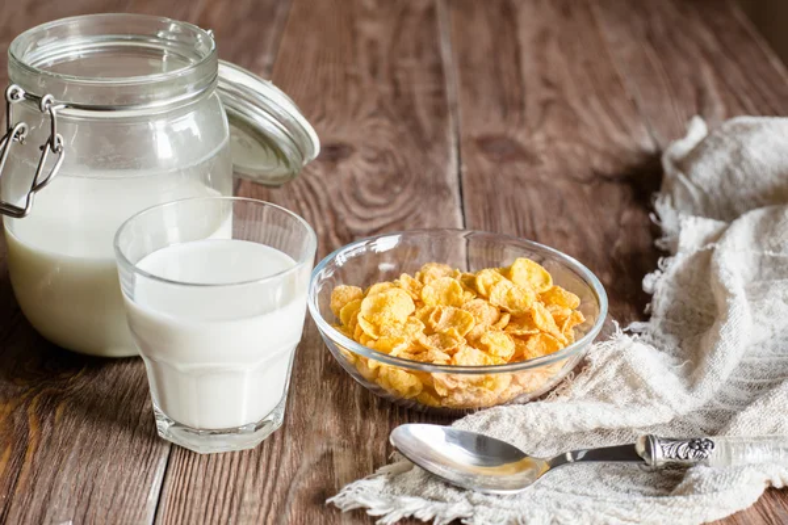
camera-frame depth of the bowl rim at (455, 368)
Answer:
Approx. 66.7 cm.
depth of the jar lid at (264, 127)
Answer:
Approx. 75.6 cm.
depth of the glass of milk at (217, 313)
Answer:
Approx. 64.0 cm.
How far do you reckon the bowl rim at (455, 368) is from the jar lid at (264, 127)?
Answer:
Approx. 16.9 cm.
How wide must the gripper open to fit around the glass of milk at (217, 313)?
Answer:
Approx. 7.7 cm.
